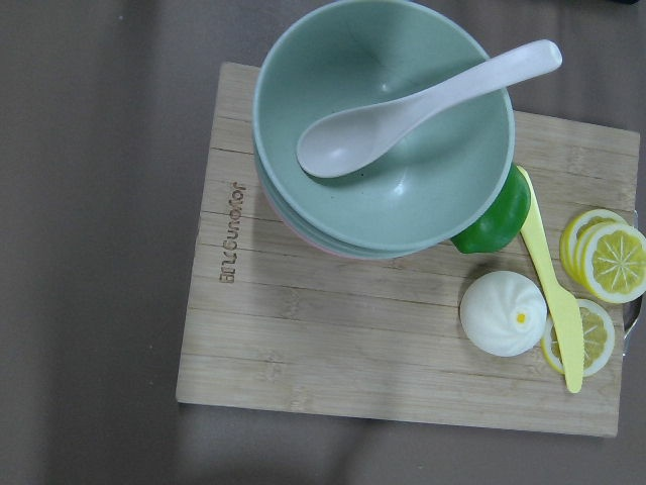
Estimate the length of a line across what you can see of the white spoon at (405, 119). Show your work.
True size: about 14.9 cm
Endpoints: (297, 159), (560, 64)
Size in the image = sqrt((560 - 297)^2 + (159 - 64)^2) = 280 px
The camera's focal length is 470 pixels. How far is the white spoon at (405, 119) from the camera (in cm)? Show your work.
Depth = focal length * true size / size in the image = 470 * 14.9 / 280 = 25.0 cm
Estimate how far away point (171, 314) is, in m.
0.329
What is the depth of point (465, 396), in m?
0.347
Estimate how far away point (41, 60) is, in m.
0.328
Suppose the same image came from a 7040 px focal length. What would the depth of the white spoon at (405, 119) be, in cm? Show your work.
Depth = focal length * true size / size in the image = 7040 * 14.9 / 280 = 374.6 cm
